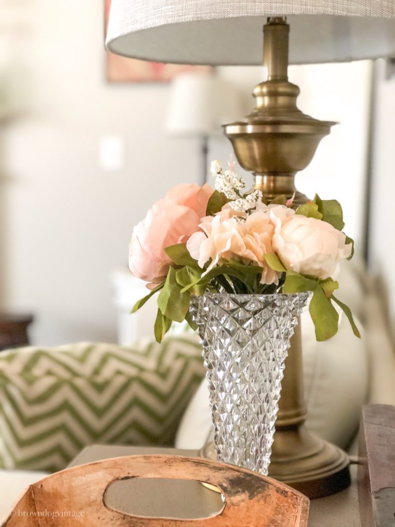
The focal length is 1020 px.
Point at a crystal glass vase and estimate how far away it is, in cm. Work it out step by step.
Pixel: (246, 369)
Edge pixels: (241, 465), (248, 294)
Apparent span = sqrt((248 - 241)**2 + (465 - 294)**2) = 171 px
Physical span ~ 17.7 cm
Depth = focal length * physical span / apparent span = 1020 * 17.7 / 171 = 105.6 cm
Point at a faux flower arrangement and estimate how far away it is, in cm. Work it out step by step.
Pixel: (239, 249)
Edge pixels: (130, 243), (352, 256)
Apparent span = sqrt((352 - 130)**2 + (256 - 243)**2) = 222 px
Physical span ~ 22.1 cm
Depth = focal length * physical span / apparent span = 1020 * 22.1 / 222 = 101.5 cm
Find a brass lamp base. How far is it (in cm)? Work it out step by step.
Pixel: (272, 175)
Edge pixels: (269, 20), (309, 496)
Apparent span = sqrt((309 - 269)**2 + (496 - 20)**2) = 478 px
Physical span ~ 55.6 cm
Depth = focal length * physical span / apparent span = 1020 * 55.6 / 478 = 118.6 cm
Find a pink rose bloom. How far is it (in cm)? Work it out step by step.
Pixel: (166, 229)
Edge pixels: (134, 275), (197, 185)
Apparent span = sqrt((197 - 134)**2 + (275 - 185)**2) = 110 px
Physical span ~ 11.1 cm
Depth = focal length * physical span / apparent span = 1020 * 11.1 / 110 = 102.9 cm
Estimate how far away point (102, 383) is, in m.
1.68
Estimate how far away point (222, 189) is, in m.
1.04
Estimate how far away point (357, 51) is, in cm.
142.5
